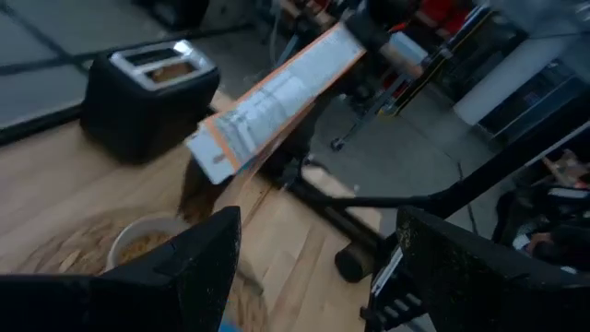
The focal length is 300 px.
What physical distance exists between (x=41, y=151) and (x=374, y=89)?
1.904ft

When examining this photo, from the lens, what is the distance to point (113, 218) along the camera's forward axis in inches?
19.31

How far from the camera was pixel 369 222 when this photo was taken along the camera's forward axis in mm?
874

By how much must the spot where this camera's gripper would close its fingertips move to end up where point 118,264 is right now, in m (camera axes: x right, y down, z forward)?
(-0.252, 0.110, 0.291)

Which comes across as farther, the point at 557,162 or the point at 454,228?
the point at 557,162

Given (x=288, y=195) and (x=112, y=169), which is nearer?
(x=112, y=169)

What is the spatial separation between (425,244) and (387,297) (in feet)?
2.72

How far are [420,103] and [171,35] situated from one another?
14.756ft

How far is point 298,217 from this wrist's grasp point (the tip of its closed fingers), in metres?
0.65

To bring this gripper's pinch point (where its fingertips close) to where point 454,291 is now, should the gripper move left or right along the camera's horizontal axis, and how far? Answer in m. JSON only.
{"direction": "right", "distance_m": 0.030}

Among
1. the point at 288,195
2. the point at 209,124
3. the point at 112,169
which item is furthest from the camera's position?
the point at 288,195

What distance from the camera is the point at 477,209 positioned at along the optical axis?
4.07 m

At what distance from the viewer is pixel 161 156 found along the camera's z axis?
0.64 meters

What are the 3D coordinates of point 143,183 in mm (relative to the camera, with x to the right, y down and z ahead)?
(-295, 28, 571)

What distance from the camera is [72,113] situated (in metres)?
0.57

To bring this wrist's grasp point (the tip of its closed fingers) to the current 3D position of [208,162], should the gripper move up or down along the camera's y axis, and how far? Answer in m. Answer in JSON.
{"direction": "up", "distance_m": 0.024}

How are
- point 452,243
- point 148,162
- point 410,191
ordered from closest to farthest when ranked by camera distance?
point 452,243 → point 148,162 → point 410,191

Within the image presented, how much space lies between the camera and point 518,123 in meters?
5.46

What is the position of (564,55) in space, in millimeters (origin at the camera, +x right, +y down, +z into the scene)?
(4281, -1805, 4725)

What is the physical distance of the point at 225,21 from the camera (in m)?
3.54

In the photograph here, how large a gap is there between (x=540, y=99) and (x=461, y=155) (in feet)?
5.62

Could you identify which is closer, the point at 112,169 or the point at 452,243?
the point at 452,243

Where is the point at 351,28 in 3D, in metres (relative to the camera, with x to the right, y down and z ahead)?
(0.083, -0.213, 0.449)

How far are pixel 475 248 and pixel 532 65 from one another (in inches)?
244.06

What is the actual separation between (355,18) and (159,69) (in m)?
0.35

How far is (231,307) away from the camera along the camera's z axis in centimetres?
49.4

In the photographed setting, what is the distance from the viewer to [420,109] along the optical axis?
545.4cm
